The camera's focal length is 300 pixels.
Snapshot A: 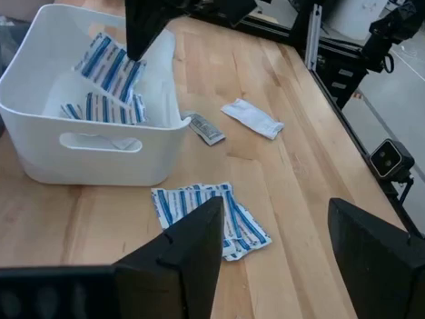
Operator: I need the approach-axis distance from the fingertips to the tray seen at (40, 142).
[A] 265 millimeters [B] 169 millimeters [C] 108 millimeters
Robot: C
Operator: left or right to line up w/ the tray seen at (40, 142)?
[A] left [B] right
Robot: A
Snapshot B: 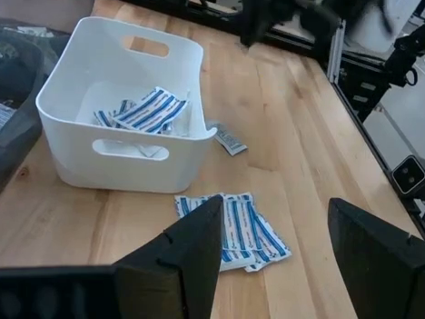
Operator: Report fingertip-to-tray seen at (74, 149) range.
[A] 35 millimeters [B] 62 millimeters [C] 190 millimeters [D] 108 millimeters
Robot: C
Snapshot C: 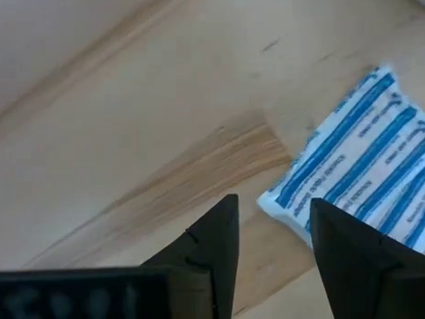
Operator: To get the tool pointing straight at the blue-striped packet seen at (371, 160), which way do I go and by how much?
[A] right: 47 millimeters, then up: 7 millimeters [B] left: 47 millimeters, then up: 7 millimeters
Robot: A
